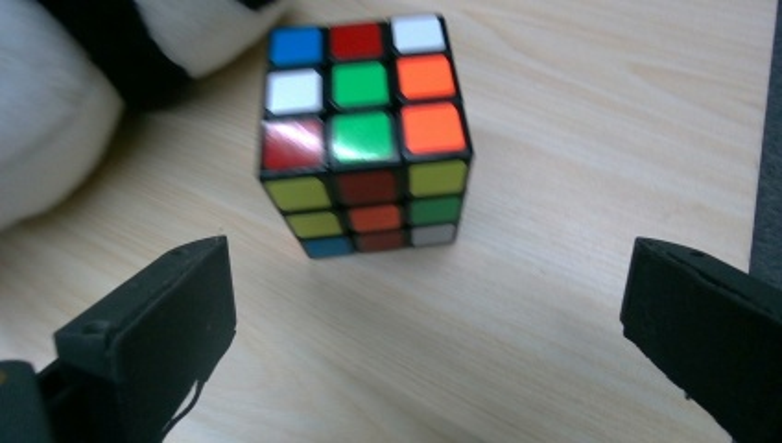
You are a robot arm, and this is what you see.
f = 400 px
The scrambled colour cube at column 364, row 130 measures 55mm across.
